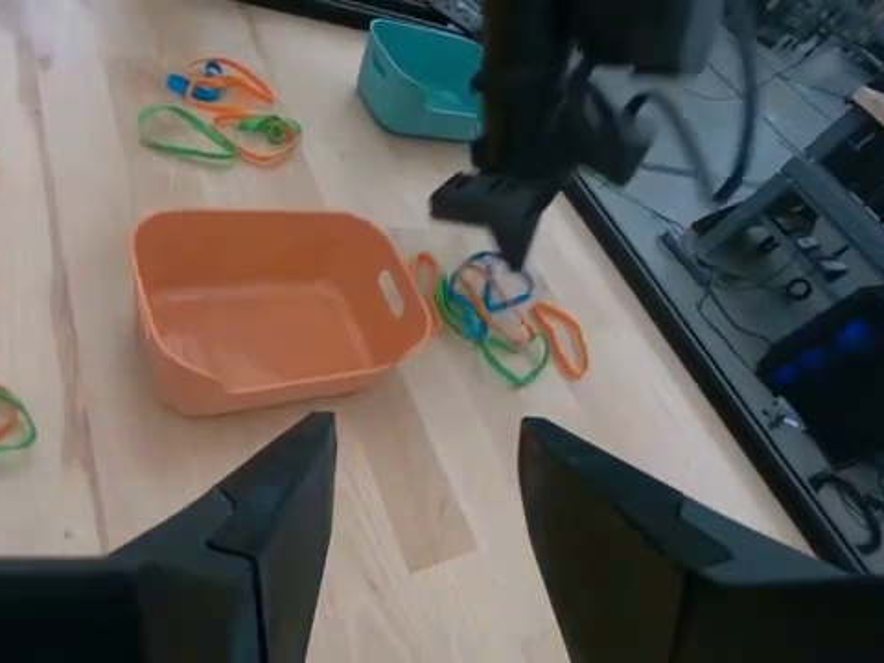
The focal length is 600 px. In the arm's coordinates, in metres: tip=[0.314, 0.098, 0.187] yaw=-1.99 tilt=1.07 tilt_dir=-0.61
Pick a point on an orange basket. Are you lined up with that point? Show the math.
Orange basket: pixel (282, 306)
Spot straight below the gripper: (242, 656)
Gap right in the image ~ -0.003 m
Gap up in the image ~ 0.200 m
Image right, in the arm's axes = (cos(yaw), sin(yaw)) = (cos(-1.99), sin(-1.99)) = (-0.407, -0.913)
Image up, in the arm's axes = (-sin(yaw), cos(yaw)) = (0.913, -0.407)
Move = gap right * image right + gap up * image up = -0.003 * (-0.407, -0.913) + 0.200 * (0.913, -0.407) = (0.184, -0.079) m
Goal = tip + move = (0.314, 0.098) + (0.184, -0.079) = (0.498, 0.019) m
Length of the move = sqrt(0.184**2 + (-0.079)**2) = 0.200 m
Lined up (within 0.02 m)? 0.200 >= 0.02, so no
